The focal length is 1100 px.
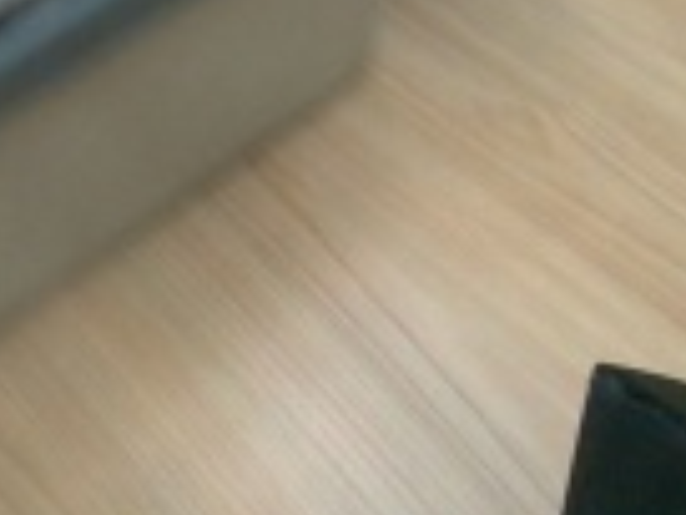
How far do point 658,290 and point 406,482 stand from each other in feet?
0.258

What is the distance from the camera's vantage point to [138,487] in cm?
24.0

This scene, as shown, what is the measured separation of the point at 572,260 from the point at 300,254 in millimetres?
64

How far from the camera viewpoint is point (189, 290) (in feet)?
0.894

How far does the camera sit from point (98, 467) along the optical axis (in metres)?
0.242

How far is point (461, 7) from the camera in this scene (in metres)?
0.336

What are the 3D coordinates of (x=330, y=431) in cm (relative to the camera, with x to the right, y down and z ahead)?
(-0.3, 3.9, 25.3)

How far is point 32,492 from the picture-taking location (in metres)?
0.237

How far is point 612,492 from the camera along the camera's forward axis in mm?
97

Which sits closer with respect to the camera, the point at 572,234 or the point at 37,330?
the point at 37,330

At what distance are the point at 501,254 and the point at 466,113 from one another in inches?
1.83

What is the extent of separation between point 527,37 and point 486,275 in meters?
0.081

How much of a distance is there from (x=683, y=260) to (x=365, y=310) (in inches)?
2.96

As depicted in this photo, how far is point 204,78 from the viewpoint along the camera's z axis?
25.1 centimetres

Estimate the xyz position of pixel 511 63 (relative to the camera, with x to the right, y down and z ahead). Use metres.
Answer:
(0.042, -0.051, 0.324)

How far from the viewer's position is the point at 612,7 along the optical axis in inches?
13.34

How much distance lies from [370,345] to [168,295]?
50mm

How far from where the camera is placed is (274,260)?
280 millimetres

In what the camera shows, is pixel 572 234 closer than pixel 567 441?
No

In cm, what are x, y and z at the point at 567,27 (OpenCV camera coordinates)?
(5.7, -6.1, 33.3)
